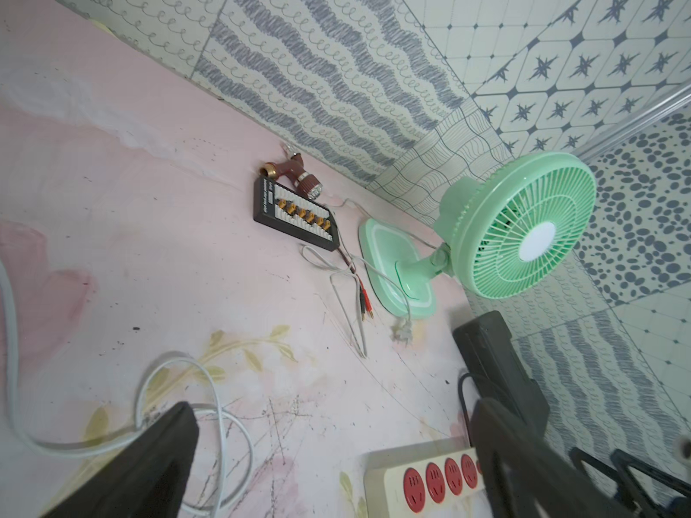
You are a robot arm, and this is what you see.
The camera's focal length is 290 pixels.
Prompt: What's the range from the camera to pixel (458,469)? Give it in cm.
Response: 40.4

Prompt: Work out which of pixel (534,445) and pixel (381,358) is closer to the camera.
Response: pixel (534,445)

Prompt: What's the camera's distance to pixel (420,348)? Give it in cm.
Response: 53.4

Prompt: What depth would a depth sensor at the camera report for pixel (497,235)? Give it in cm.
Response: 39.5

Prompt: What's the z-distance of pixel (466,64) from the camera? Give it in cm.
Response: 51.2

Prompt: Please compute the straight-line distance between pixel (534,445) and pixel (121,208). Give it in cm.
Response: 33.5

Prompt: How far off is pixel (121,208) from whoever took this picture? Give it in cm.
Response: 26.7

